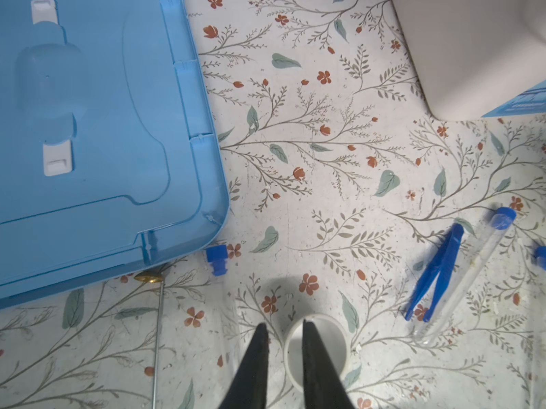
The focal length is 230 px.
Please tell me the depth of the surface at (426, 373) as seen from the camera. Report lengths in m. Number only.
0.185
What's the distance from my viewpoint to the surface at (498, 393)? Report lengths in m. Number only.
0.186
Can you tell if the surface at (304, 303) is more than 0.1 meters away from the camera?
yep
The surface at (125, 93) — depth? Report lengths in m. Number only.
0.212
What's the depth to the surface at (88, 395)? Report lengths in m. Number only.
0.162
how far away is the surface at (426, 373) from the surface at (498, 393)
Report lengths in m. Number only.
0.067
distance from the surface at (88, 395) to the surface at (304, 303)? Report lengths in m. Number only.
0.160
